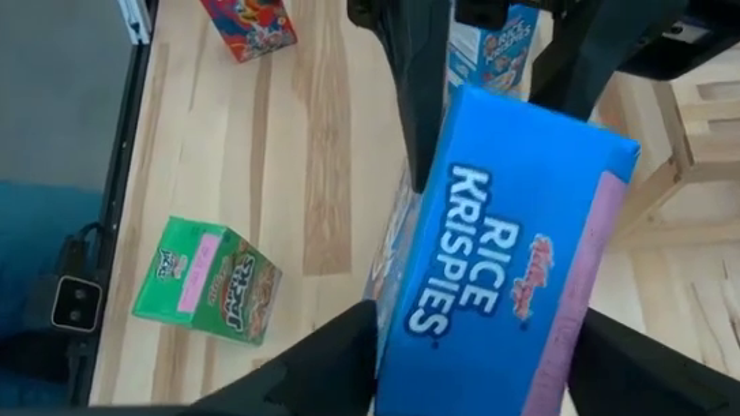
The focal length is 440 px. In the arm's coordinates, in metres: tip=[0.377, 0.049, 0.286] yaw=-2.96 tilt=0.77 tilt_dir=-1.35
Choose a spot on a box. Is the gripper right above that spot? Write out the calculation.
Box: at (499, 263)
Spot straight below the gripper: (470, 320)
Gap right in the image ≈ 0.005 m
Gap up in the image ≈ 0.005 m
Image right, in the arm's axes = (cos(yaw), sin(yaw)) = (cos(-2.96), sin(-2.96)) = (-0.984, -0.181)
Image up, in the arm's axes = (-sin(yaw), cos(yaw)) = (0.181, -0.984)
Move = gap right · image right + gap up · image up = 0.005 · (-0.984, -0.181) + 0.005 · (0.181, -0.984) = (-0.004, -0.006) m
New position = tip + move = (0.377, 0.049) + (-0.004, -0.006) = (0.373, 0.043) m
Distance to move = √((-0.004)² + (-0.006)²) = 0.007 m
Lined up (within 0.02 m)? 0.007 < 0.02, so yes
